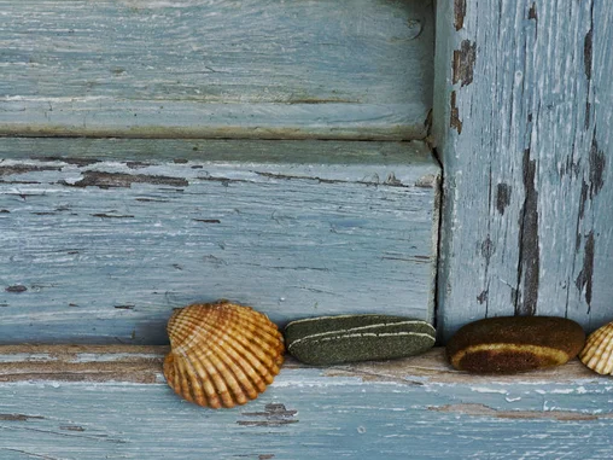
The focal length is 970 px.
Say how far the green flat pebble at x=356, y=338 is from the ridged scallop shell at x=221, y=354. (Unit: centimeters) Format: JSON
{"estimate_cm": 5.6}
How far from the camera would you say the ridged scallop shell at x=221, y=354 is in centimeters? Format: JSON
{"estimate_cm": 40.2}
Would the green flat pebble at x=356, y=338 be more than 80 cm from the camera in this shot? Format: JSON
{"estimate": false}
Let me check the distance from point x=101, y=230 to the oval brown stone at x=514, y=344. (Unit: centimeters) Format: JSON
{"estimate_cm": 17.6}
Depth reading at the oval brown stone at x=514, y=344 in centimeters? Format: JSON
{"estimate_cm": 39.7}
how far is point x=418, y=126 from point x=582, y=35 in real life
(Unit: centimeters) Format: JSON
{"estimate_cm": 7.7}
